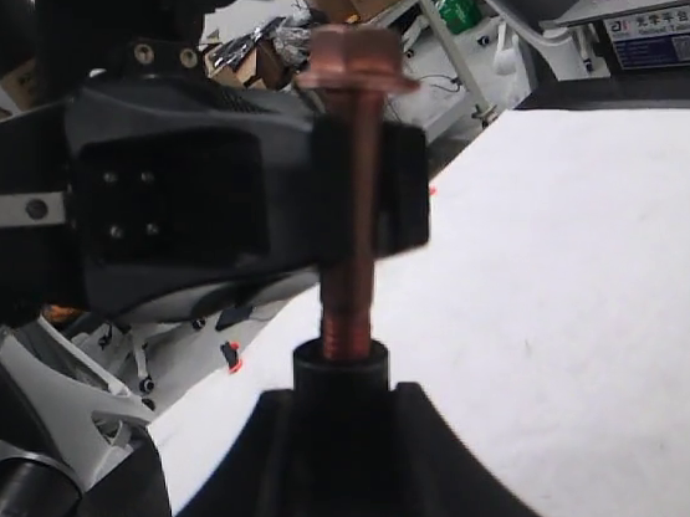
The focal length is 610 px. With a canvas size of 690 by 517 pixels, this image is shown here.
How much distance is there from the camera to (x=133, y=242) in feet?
0.43

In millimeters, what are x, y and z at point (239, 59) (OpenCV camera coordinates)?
(-450, -849, 2583)

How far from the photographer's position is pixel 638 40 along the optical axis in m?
0.74

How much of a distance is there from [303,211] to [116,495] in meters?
0.69

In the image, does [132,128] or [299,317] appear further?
[299,317]

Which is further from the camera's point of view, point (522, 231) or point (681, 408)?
point (522, 231)

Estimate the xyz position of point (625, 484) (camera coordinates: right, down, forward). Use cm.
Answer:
(15.4, 12.3, 34.2)

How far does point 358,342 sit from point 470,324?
44.3cm

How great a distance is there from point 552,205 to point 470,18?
3.85 metres

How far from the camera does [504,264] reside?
57.2 cm

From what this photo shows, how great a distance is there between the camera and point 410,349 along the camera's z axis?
1.827 ft

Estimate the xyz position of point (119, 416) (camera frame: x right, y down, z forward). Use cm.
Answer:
(-49.4, 34.7, 134.7)

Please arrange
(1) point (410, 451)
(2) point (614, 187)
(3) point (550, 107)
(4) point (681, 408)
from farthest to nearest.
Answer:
(3) point (550, 107) → (2) point (614, 187) → (4) point (681, 408) → (1) point (410, 451)

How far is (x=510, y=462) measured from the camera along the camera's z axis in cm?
39.8

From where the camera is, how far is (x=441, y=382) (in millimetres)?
499

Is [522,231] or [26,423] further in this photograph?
[26,423]

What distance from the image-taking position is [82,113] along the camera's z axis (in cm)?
12.3

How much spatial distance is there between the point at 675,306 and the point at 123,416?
1221 millimetres

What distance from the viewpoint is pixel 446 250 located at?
0.65 metres

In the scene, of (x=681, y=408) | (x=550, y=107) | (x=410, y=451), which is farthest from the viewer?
(x=550, y=107)

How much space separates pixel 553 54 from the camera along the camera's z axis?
135.2 cm

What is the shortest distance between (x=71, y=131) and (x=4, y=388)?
43.33 inches

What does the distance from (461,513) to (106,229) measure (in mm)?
93
